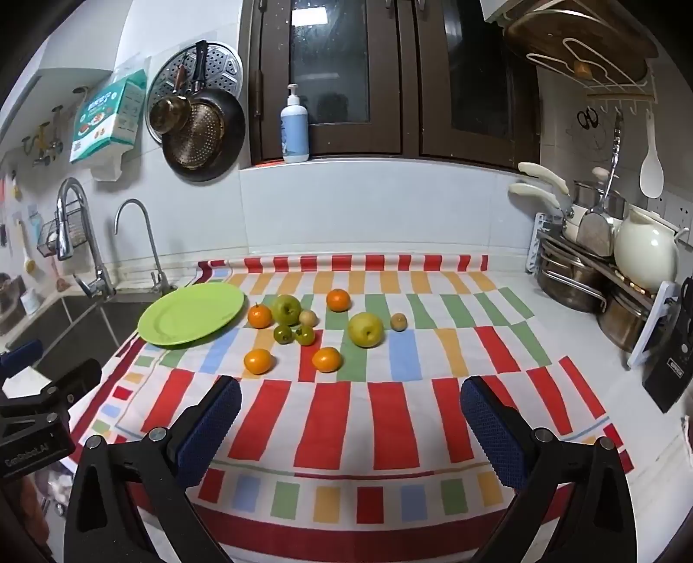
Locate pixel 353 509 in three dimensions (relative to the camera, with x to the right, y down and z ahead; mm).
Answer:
(3, 180, 174)

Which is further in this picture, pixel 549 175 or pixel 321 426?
pixel 549 175

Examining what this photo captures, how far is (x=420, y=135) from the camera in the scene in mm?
533

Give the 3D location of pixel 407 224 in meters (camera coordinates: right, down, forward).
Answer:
(0.129, -0.165, 0.574)

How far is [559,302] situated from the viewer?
1.517 ft

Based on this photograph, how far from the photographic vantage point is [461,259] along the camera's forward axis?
58.4cm

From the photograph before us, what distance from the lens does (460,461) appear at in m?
0.207

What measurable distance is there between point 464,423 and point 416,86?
2.191ft

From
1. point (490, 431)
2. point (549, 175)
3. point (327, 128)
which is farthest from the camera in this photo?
point (327, 128)

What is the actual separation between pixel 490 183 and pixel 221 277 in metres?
0.676

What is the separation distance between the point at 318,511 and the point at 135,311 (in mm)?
618

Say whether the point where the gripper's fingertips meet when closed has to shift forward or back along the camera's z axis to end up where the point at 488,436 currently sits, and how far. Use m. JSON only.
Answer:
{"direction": "back", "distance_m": 0.054}

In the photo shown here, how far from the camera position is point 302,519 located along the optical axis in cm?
16.5

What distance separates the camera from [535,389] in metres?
0.273

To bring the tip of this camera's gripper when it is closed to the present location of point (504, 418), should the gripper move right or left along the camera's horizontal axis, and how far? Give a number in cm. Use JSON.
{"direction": "right", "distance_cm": 4.9}

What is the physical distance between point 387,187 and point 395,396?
0.427m

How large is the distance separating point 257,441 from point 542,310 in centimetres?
54.7

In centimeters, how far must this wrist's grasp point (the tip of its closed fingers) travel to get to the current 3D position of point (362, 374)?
20.5

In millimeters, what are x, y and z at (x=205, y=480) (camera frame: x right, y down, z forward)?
(-140, 177, 185)

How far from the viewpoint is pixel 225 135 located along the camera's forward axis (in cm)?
43.6

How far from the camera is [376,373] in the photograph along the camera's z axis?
0.325 m

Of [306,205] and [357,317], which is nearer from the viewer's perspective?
[357,317]

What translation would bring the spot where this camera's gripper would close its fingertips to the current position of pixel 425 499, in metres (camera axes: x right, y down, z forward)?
(0.065, 0.140, 0.048)

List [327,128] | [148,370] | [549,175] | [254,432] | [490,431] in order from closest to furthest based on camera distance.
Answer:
[490,431], [254,432], [148,370], [549,175], [327,128]

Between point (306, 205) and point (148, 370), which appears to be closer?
point (148, 370)

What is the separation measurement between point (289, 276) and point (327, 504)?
481 millimetres

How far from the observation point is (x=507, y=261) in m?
0.589
